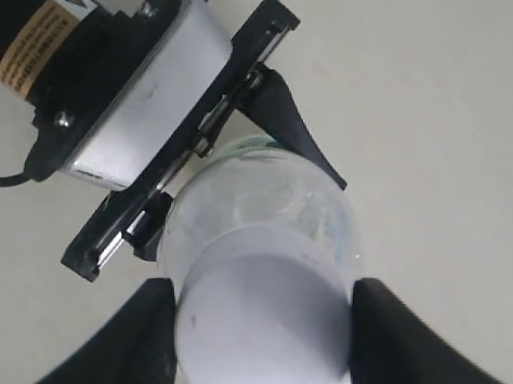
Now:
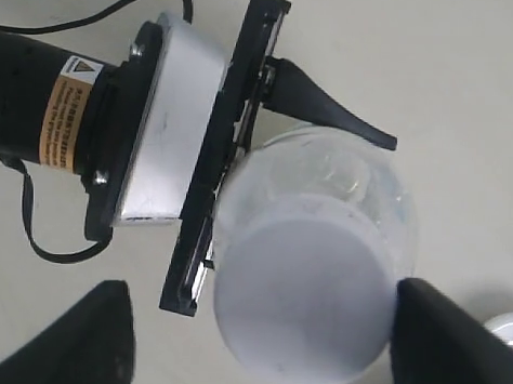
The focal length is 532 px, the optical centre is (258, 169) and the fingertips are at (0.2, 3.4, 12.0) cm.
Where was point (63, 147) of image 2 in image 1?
[26, 70]
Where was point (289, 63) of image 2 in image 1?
[279, 76]
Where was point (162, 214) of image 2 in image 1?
[114, 179]
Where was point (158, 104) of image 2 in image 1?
[152, 72]
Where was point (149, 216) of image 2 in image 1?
[100, 176]
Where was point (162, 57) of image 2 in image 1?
[174, 28]
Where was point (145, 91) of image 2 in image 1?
[143, 53]
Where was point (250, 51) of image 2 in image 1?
[246, 51]
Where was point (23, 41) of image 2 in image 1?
out of view
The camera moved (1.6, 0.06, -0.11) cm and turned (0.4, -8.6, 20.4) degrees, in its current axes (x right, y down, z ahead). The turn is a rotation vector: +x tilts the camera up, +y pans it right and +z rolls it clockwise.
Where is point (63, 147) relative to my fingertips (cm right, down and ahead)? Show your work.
Same point in image 1: (26, 70)
Lens distortion: small
Corrected for the turn = (26, 70) rotated by (-0.4, 8.6, -20.4) degrees = (97, 148)
Disparity in x = 97 - 63 = 34 px
Pixels from centre = 97 - 258 = -161 px
Depth = (focal length · move right - pixels from centre · move ahead) / disparity = (532 · 1.6 - (-161) · (-0.11)) / 34 = (851.2 - 17.71) / 34 = 833.49 / 34 = 24.5 cm
Right of the camera = (x - centre x) · depth / focal length = (63 - 258) · 24.5 / 532 = -9.0 cm
Down from the camera = (y - centre y) · depth / focal length = (147 - 169) · 24.5 / 532 = -1.0 cm
Offset = (right, down, depth) - fingertips = (-9.0, -1.0, 24.5) - (0.2, 3.4, 12.0) = (-9.2, -4.4, 12.5) cm
If I closed now, would that point be between the fingertips? no
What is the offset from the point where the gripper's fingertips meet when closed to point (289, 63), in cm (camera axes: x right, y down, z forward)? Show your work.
Same point in image 1: (279, 76)
Lens distortion: small
Corrected for the turn = (279, 76) rotated by (-0.4, 8.6, -20.4) degrees = (324, 63)
Disparity in x = 324 - 289 = 35 px
Pixels from centre = 324 - 258 = 66 px
Depth = (focal length · move right - pixels from centre · move ahead) / disparity = (532 · 1.6 - 66 · (-0.11)) / 35 = (851.2 - (-7.26)) / 35 = 858.46 / 35 = 24.5 cm
Right of the camera = (x - centre x) · depth / focal length = (289 - 258) · 24.5 / 532 = 1.4 cm
Down from the camera = (y - centre y) · depth / focal length = (63 - 169) · 24.5 / 532 = -4.9 cm
Offset = (right, down, depth) - fingertips = (1.4, -4.9, 24.5) - (0.2, 3.4, 12.0) = (1.2, -8.3, 12.5) cm
If I closed now, would that point be between the fingertips? no
